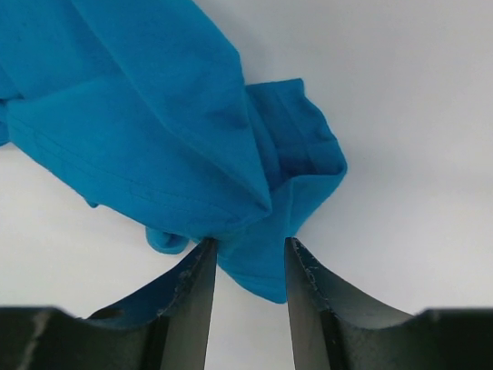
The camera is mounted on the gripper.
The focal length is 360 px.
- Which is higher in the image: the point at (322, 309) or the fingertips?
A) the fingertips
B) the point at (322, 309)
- A
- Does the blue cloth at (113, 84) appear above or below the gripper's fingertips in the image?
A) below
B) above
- B
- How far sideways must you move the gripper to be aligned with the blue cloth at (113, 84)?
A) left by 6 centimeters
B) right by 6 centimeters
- A
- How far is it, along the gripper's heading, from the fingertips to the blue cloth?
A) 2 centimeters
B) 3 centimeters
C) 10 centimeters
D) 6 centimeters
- D
